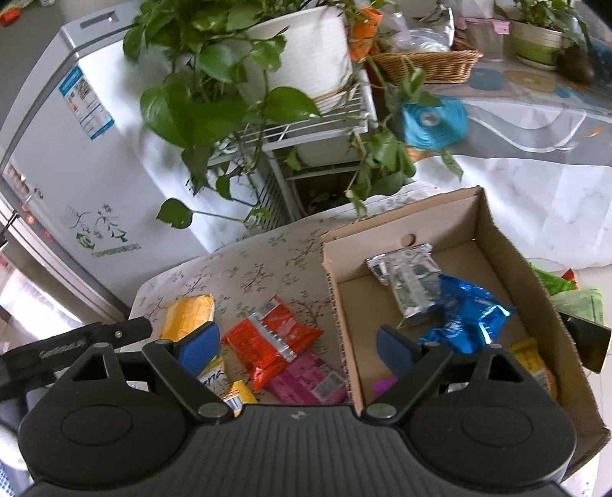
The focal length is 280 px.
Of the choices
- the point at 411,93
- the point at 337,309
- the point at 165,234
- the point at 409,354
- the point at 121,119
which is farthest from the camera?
the point at 165,234

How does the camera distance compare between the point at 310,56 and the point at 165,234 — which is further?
the point at 165,234

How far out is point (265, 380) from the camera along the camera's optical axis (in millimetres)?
271

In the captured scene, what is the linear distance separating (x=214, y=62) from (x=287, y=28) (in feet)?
0.301

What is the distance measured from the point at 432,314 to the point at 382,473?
246 mm

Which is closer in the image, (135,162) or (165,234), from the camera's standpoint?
(135,162)

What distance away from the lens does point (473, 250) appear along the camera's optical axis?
0.295 m

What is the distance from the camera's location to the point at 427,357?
0.258 ft

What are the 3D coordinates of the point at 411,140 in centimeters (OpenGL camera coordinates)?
(16.7, 17.7, -36.7)

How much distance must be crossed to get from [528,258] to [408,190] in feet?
1.151

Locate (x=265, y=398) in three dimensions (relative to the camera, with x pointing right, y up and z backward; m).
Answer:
(-0.034, -0.146, -0.279)

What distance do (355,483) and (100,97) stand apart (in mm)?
416

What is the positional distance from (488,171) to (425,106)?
15.8cm

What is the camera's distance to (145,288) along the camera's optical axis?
1.616ft

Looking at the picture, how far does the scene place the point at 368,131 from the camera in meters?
0.312

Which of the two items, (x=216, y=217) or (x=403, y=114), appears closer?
(x=403, y=114)

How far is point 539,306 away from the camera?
19.0 centimetres

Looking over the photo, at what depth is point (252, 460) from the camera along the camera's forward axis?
0.042 m

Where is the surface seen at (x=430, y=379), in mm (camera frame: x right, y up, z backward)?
(36, -32, -66)

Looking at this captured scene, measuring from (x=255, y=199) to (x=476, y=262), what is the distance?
1.574 ft

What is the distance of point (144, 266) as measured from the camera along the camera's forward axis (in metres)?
0.552

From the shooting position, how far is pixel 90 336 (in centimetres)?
13.9

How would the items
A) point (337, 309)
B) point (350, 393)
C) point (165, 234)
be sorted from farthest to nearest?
point (165, 234) → point (337, 309) → point (350, 393)
